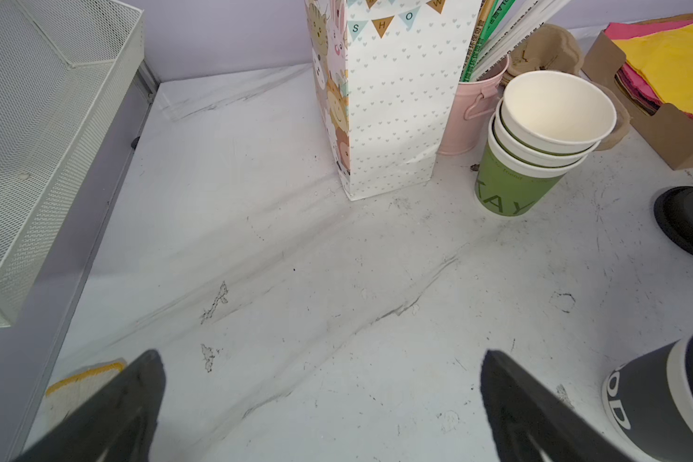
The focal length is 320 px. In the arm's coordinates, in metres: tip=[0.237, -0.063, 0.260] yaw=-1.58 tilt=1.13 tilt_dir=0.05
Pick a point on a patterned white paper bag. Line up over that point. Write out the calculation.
Patterned white paper bag: at (395, 83)
Going straight down, the gripper lands at: (353, 427)
Error right in the picture ≈ 0.060 m
Error up in the picture ≈ 0.234 m
Picture right, in the arm's axes = (cos(yaw), sin(yaw)) = (cos(-1.58), sin(-1.58)) = (-0.009, -1.000)
Picture up, in the arm's axes = (-sin(yaw), cos(yaw)) = (1.000, -0.009)
Move = error right * picture right + error up * picture up = 0.060 * (-0.009, -1.000) + 0.234 * (1.000, -0.009) = (0.233, -0.062) m
Goal = tip + move = (0.237, -0.063) + (0.233, -0.062) = (0.470, -0.125) m
Distance to move = sqrt(0.233^2 + (-0.062)^2) = 0.241 m
Lined up already (within 0.02 m)? 0.241 >= 0.02, so no
